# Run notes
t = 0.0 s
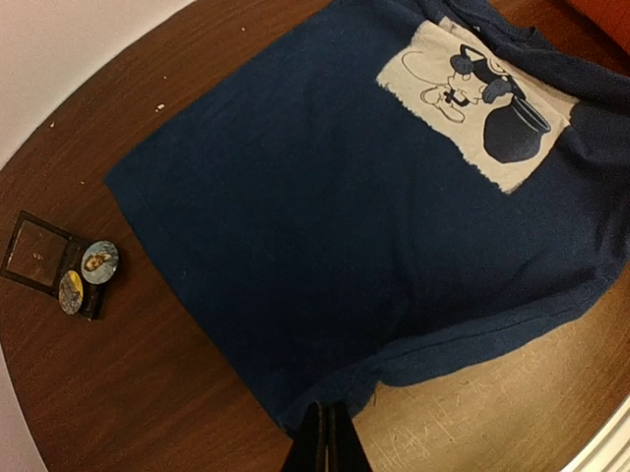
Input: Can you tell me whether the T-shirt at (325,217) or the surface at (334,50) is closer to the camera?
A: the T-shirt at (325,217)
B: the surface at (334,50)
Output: A: the T-shirt at (325,217)
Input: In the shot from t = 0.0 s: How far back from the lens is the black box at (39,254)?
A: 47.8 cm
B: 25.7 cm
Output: B: 25.7 cm
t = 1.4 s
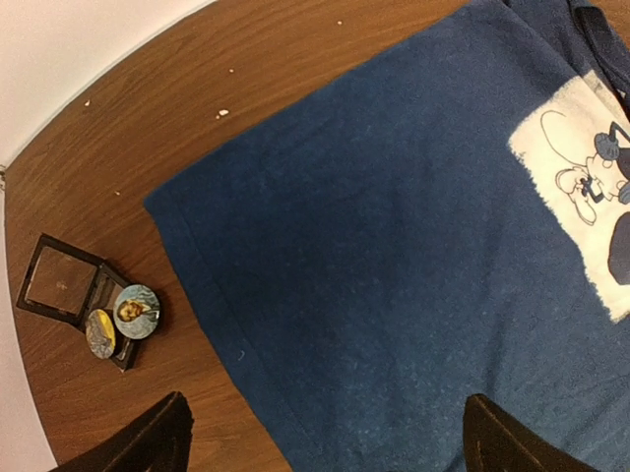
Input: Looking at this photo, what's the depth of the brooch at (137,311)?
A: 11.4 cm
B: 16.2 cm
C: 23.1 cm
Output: C: 23.1 cm
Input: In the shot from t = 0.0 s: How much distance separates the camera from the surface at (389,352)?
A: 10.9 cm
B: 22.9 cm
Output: B: 22.9 cm
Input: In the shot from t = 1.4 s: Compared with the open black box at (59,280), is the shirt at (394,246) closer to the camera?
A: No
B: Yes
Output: B: Yes
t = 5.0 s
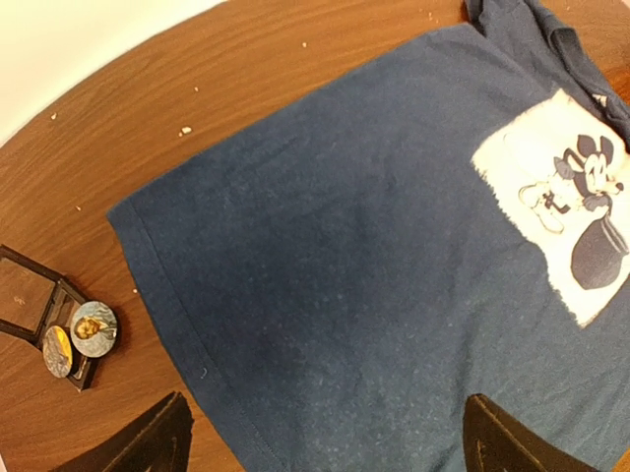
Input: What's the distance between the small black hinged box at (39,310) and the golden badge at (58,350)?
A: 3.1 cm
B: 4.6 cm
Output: B: 4.6 cm
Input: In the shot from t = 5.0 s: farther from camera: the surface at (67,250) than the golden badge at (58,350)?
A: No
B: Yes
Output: B: Yes
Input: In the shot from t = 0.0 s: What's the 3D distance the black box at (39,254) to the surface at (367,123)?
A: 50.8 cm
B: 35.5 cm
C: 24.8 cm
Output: B: 35.5 cm
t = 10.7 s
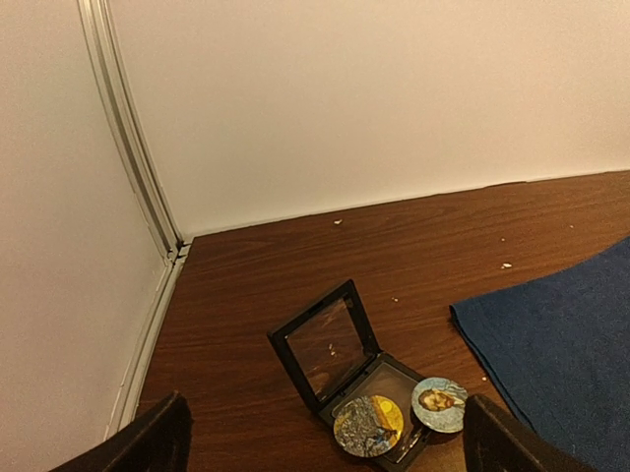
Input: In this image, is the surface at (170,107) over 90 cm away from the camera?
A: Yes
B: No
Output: B: No
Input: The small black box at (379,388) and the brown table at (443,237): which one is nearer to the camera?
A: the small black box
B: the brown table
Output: A: the small black box
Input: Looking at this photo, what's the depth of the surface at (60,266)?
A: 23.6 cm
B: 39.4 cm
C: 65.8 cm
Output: A: 23.6 cm
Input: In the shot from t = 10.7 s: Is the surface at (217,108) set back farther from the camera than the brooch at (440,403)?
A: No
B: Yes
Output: B: Yes
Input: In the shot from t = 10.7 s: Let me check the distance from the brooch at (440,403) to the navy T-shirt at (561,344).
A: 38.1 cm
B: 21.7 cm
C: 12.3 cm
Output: C: 12.3 cm
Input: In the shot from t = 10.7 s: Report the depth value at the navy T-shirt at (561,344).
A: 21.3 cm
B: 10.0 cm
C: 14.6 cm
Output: A: 21.3 cm
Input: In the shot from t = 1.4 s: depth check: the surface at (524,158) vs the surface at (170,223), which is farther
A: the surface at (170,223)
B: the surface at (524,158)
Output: A: the surface at (170,223)
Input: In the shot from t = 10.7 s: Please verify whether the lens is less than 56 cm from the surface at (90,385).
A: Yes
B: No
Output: A: Yes
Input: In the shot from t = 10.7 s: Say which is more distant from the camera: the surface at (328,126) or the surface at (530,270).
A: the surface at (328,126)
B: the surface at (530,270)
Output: A: the surface at (328,126)
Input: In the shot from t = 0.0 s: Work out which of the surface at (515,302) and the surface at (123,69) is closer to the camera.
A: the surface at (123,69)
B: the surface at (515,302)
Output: B: the surface at (515,302)
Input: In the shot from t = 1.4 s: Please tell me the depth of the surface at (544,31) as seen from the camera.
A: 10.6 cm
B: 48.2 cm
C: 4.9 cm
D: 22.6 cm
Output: D: 22.6 cm
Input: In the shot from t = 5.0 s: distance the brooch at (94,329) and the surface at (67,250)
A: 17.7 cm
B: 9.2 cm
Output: B: 9.2 cm
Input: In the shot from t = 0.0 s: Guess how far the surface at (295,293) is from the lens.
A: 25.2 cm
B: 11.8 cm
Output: A: 25.2 cm
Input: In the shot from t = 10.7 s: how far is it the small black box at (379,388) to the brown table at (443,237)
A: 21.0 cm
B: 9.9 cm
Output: A: 21.0 cm
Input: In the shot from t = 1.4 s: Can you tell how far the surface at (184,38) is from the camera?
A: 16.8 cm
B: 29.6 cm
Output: B: 29.6 cm
